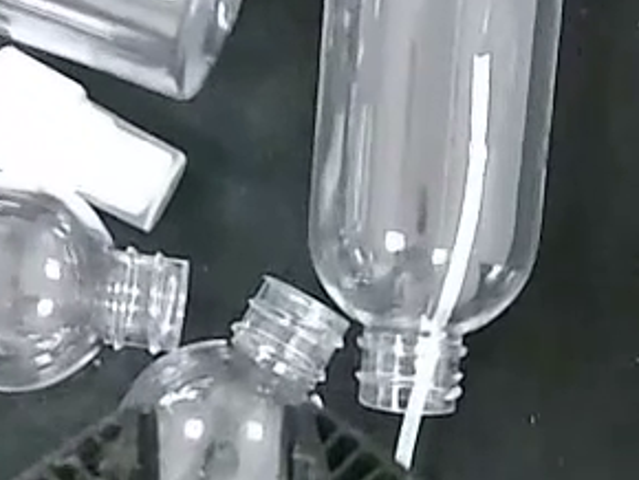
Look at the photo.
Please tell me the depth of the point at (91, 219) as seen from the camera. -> From where the picture was taken, the point at (91, 219) is about 185 millimeters away.
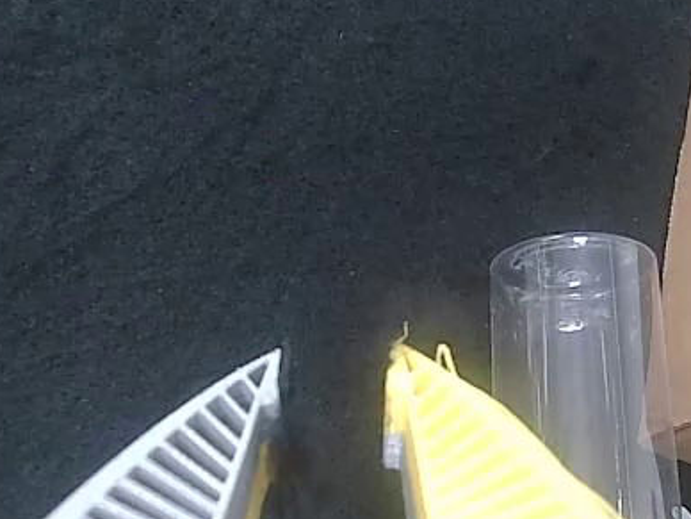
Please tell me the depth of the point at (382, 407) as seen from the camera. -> From where the picture was taken, the point at (382, 407) is about 203 millimeters away.
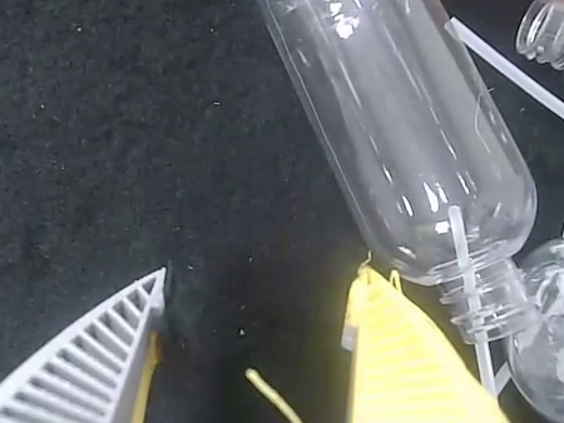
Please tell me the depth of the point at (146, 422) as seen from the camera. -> From where the picture was taken, the point at (146, 422) is about 145 millimeters away.
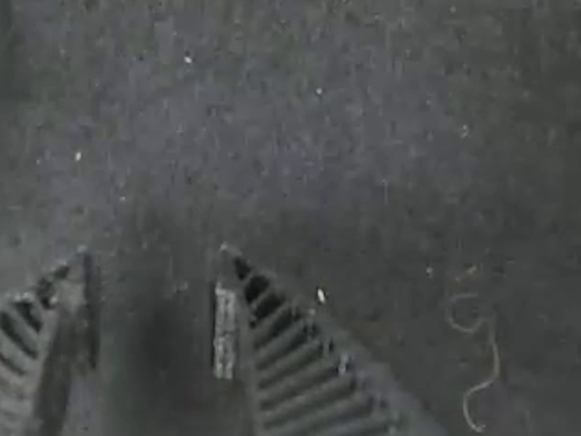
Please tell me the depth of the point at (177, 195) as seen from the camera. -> From where the picture was taken, the point at (177, 195) is about 131 millimeters away.
